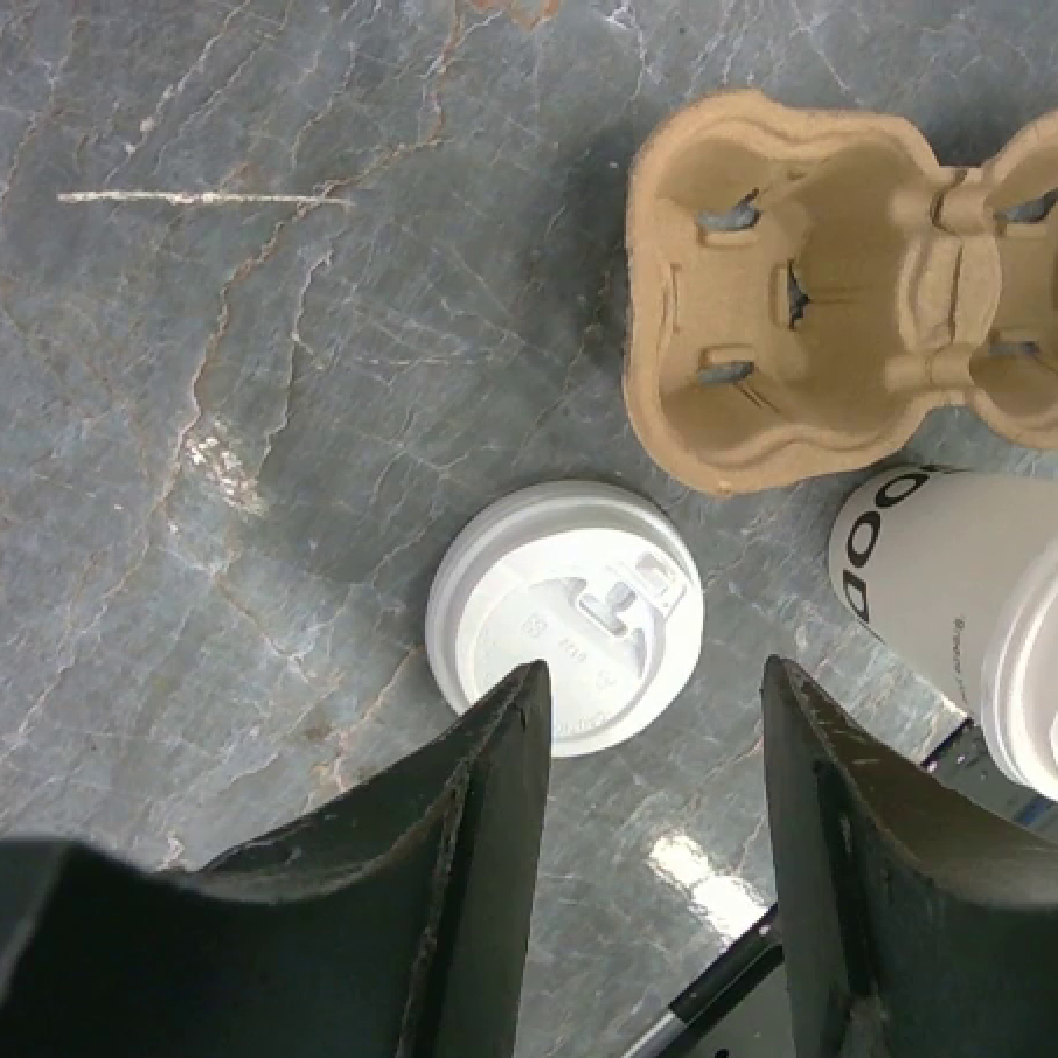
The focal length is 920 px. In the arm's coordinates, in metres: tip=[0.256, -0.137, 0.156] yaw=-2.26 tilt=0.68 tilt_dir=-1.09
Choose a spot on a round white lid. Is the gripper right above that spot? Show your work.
Round white lid: at (571, 573)
Spot straight below the gripper: (522, 515)
Gap right in the image ≈ 0.012 m
Gap up in the image ≈ -0.018 m
Image right, in the arm's axes = (cos(yaw), sin(yaw)) = (cos(-2.26), sin(-2.26)) = (-0.636, -0.772)
Image up, in the arm's axes = (-sin(yaw), cos(yaw)) = (0.772, -0.636)
Move = gap right * image right + gap up * image up = 0.012 * (-0.636, -0.772) + (-0.018) * (0.772, -0.636) = (-0.022, 0.002) m
New position = tip + move = (0.256, -0.137) + (-0.022, 0.002) = (0.234, -0.135) m
Length of the move = sqrt((-0.022)^2 + 0.002^2) = 0.022 m
Lined up (within 0.02 m)? 0.022 >= 0.02, so no
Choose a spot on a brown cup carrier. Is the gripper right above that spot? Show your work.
Brown cup carrier: at (834, 286)
Spot straight below the gripper: (522, 515)
Gap right in the image ≈ 0.100 m
Gap up in the image ≈ 0.066 m
Image right, in the arm's axes = (cos(yaw), sin(yaw)) = (cos(-2.26), sin(-2.26)) = (-0.636, -0.772)
Image up, in the arm's axes = (-sin(yaw), cos(yaw)) = (0.772, -0.636)
Move = gap right * image right + gap up * image up = 0.100 * (-0.636, -0.772) + 0.066 * (0.772, -0.636) = (-0.013, -0.119) m
New position = tip + move = (0.256, -0.137) + (-0.013, -0.119) = (0.243, -0.256) m
Length of the move = sqrt((-0.013)^2 + (-0.119)^2) = 0.120 m
Lined up (within 0.02 m)? 0.120 >= 0.02, so no
